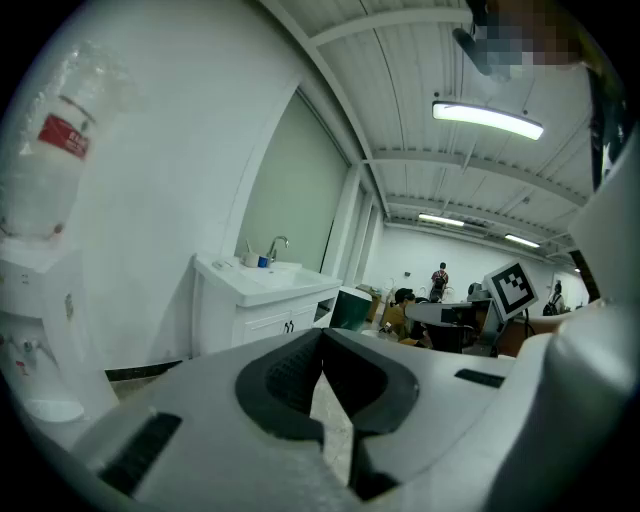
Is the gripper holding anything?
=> No, the gripper doesn't appear to be holding anything.
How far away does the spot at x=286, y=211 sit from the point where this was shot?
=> 1.44 m
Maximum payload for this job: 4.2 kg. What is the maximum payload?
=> The maximum payload is 4.2 kg.
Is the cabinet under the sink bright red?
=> No, it's white.
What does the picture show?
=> A fisheye view over a gripper shows a white-walled room with a sink cabinet, a water dispenser, and a cluttered work area with people in the background.
